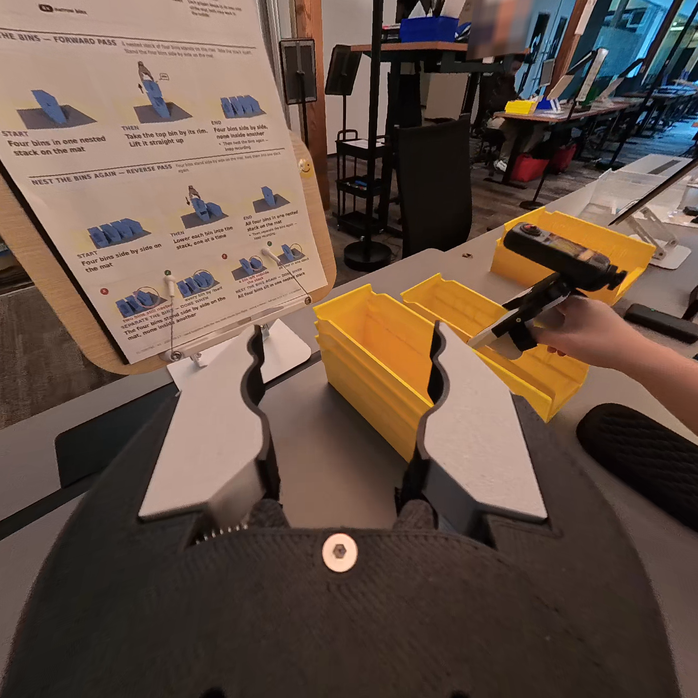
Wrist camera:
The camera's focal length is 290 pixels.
How far apart are pixel (630,145) and pixel (532,169) in real space, point to point? Tell me briefly.
roughly 2615 millimetres

Which is closer to the camera if you compare pixel (148,192) and pixel (410,113)? Answer in a sentence.
I'd say pixel (148,192).

So how far away from us is pixel (630,145) in this picture? Answer in a sentence.
I'd estimate 4802 millimetres.

Pixel (194,490) or pixel (338,518): which one is farther away from the camera? Answer in a sentence.
It's pixel (338,518).

